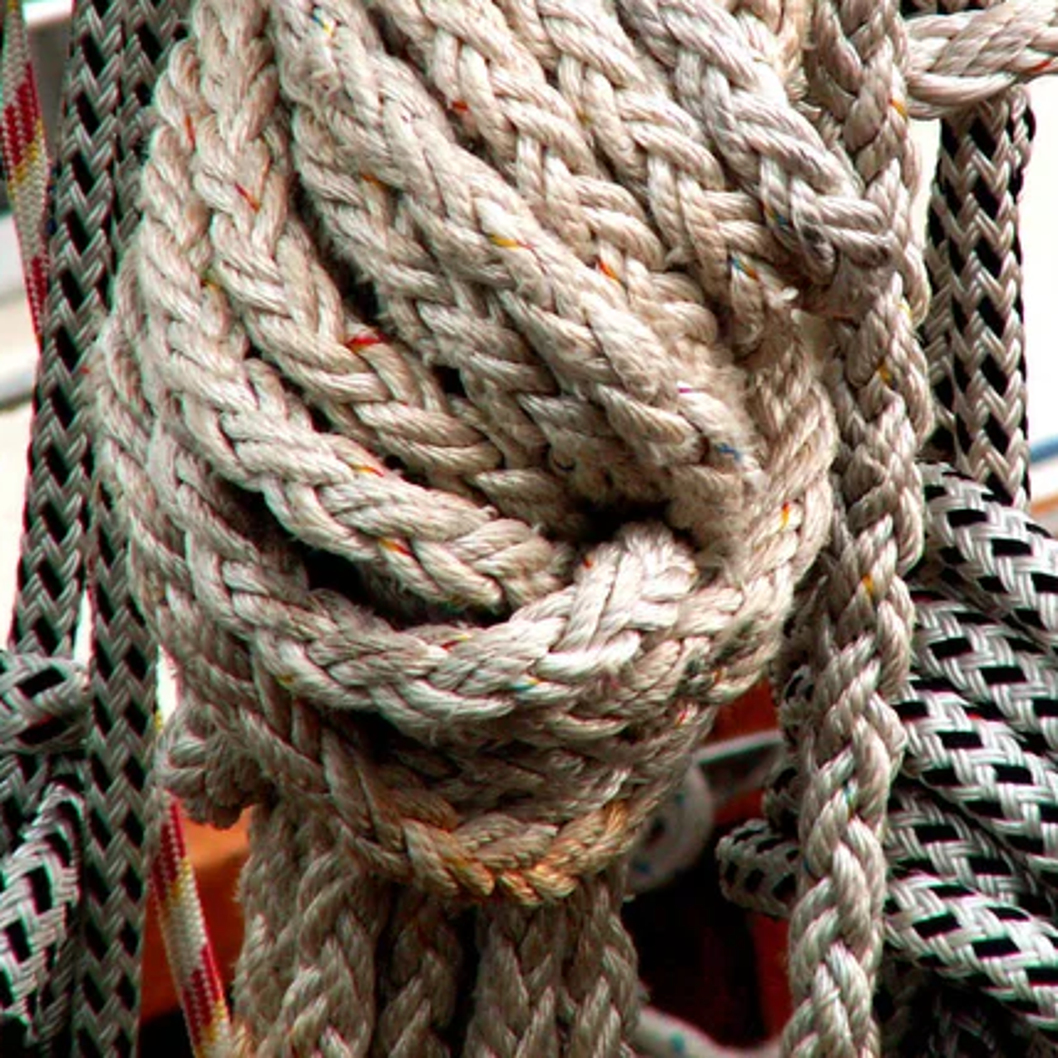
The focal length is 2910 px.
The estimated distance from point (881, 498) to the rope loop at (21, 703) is 202 mm.
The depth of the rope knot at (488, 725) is 512 mm.
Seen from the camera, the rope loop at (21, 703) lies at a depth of 638 mm.
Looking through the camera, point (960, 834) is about 576 mm away.
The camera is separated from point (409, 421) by 504 mm.
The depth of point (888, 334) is 549 mm.
